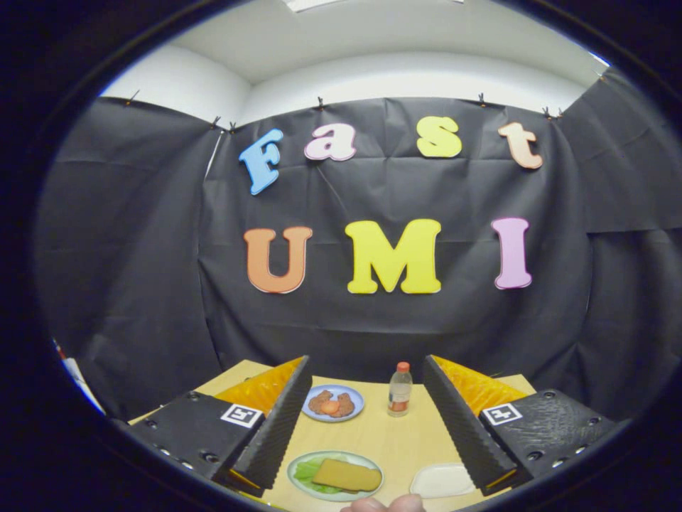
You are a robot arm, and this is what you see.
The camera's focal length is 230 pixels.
Input: Pick the farther one: the spot at pixel <376, 333> or the small round plate at <333, 403>.
Output: The spot at pixel <376, 333> sits farther back.
Input: Pick the farther one: the spot at pixel <410, 407> or the spot at pixel <510, 185>.
Output: The spot at pixel <510, 185> sits farther back.
Input: Pick the farther one: the spot at pixel <440, 114> or the spot at pixel <211, 157>.
Output: The spot at pixel <211, 157> sits farther back.
